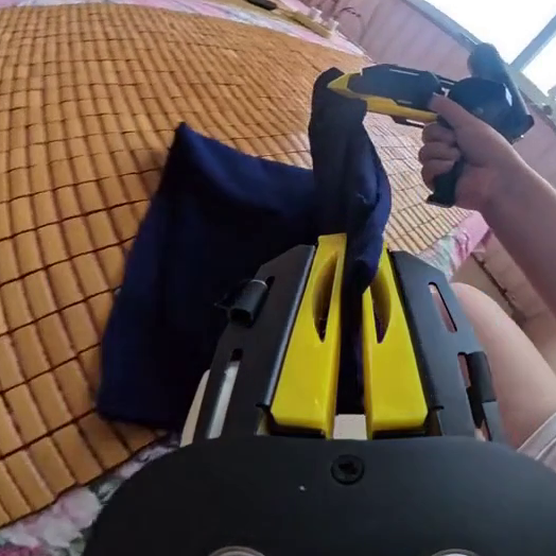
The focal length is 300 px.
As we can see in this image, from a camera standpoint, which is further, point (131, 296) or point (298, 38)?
point (298, 38)

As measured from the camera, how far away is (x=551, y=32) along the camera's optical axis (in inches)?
35.42

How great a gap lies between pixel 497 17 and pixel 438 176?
7.378ft

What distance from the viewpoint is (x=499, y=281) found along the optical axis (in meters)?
1.708

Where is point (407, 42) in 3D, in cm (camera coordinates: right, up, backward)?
(82.8, 166.2, -154.1)

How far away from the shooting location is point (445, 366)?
6.7 centimetres

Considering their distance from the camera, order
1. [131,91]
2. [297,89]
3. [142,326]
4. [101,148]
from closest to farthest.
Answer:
[142,326]
[101,148]
[131,91]
[297,89]

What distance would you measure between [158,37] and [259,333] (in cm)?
77.0

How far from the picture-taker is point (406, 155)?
0.729 metres

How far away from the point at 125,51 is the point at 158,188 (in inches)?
15.55

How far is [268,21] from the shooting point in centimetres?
93.6

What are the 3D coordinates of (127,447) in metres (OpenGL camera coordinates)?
(-0.128, -0.137, -0.216)

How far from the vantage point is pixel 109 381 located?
0.235m

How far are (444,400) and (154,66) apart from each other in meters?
0.670

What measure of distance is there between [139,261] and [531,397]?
47.1cm

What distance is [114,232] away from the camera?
0.304 metres

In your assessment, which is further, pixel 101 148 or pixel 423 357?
pixel 101 148

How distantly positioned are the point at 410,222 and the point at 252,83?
0.467 meters

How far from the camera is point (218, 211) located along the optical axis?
1.145 feet

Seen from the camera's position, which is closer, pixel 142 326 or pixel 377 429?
pixel 377 429

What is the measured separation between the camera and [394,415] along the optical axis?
0.203 ft

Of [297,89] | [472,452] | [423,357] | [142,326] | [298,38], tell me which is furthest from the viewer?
[298,38]

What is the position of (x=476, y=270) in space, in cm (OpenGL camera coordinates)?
(139.0, 2.3, -179.4)
